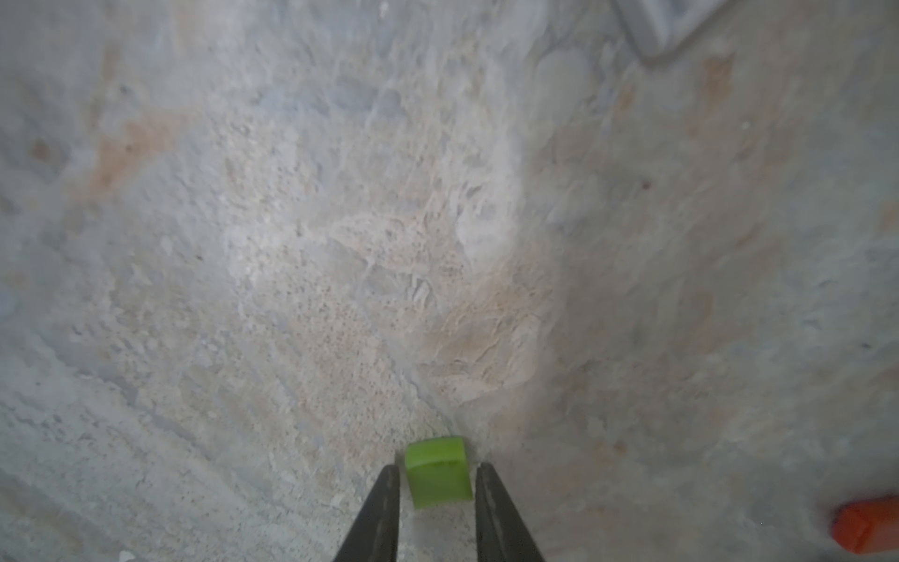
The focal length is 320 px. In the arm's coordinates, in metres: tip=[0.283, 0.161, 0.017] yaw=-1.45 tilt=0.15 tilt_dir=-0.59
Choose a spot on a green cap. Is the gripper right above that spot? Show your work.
Green cap: at (438, 478)
Going straight down, the gripper lands at: (438, 477)
Gap right in the image ≈ -0.001 m
Gap up in the image ≈ 0.002 m
Image right, in the arm's axes = (cos(yaw), sin(yaw)) = (cos(-1.45), sin(-1.45)) = (0.121, -0.993)
Image up, in the arm's axes = (-sin(yaw), cos(yaw)) = (0.993, 0.121)
Move = gap right · image right + gap up · image up = -0.001 · (0.121, -0.993) + 0.002 · (0.993, 0.121) = (0.002, 0.001) m
New position = tip + move = (0.283, 0.161) + (0.002, 0.001) = (0.285, 0.162) m
Length of the move = √(0.002² + 0.001²) = 0.002 m
Lined up (within 0.02 m)? 0.002 < 0.02, so yes
